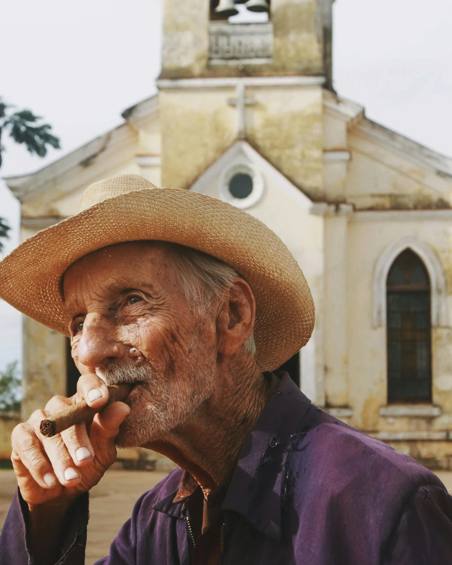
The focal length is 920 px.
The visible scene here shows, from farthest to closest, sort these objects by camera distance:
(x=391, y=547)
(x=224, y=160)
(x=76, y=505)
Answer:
(x=224, y=160), (x=76, y=505), (x=391, y=547)

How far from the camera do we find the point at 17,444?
64.7 inches

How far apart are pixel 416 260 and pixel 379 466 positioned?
16.2 m

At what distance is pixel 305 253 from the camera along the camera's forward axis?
1645 centimetres

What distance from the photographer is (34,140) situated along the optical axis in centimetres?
1290

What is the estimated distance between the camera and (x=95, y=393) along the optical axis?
169 centimetres

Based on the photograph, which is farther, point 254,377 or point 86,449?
point 254,377

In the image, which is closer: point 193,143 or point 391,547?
point 391,547

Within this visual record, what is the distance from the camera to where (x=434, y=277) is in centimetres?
1711

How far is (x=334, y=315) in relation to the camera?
16681mm

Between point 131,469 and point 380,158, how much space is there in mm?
7624

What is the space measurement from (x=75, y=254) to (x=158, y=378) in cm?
37

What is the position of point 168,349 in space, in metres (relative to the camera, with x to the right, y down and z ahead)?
(-0.12, 0.14, 1.86)

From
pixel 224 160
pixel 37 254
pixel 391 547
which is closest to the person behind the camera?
pixel 391 547

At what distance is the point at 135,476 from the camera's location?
1598 cm

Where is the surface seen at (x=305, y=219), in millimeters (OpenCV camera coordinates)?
(1425, -1135, 16581)

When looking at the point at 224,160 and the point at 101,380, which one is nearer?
the point at 101,380

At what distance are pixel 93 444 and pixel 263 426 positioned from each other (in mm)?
337

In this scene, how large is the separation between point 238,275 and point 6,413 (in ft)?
73.9

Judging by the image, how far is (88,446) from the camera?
1.61m

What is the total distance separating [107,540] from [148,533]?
6.77 metres

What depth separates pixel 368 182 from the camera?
17632 mm

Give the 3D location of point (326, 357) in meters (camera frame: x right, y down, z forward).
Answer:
(1.85, 1.37, 16.73)
